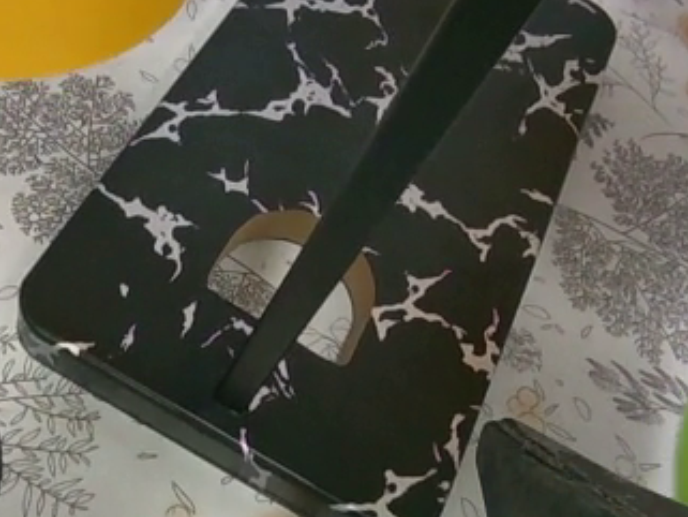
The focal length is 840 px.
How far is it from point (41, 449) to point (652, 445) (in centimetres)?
21.2

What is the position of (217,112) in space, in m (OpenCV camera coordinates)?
(-0.043, -0.049, 0.287)

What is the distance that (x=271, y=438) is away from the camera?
237 mm

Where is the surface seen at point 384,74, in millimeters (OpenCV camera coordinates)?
(14, -68, 324)

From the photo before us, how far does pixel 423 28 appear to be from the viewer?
0.343m

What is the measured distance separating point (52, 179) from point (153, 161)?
1.43 inches

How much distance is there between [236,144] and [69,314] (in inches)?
3.34

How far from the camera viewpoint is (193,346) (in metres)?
0.242

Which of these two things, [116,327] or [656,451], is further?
[656,451]

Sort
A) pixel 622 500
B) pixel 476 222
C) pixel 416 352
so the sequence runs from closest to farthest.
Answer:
pixel 622 500 < pixel 416 352 < pixel 476 222

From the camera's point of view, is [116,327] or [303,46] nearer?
[116,327]

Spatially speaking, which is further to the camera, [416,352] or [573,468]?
[416,352]

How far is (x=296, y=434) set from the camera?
240mm

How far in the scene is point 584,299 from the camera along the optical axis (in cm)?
33.0

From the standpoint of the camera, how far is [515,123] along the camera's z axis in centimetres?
33.6

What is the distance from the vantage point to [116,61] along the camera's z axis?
307mm

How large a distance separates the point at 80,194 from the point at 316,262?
0.133 metres

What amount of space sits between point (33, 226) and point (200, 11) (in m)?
0.119

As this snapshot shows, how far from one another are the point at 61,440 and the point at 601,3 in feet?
1.081

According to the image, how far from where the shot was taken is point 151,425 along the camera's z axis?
242 millimetres

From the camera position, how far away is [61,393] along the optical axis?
23.9 cm

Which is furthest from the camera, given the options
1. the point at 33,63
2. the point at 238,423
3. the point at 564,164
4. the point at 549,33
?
the point at 549,33

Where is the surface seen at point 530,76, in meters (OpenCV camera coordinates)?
(0.073, -0.072, 0.352)
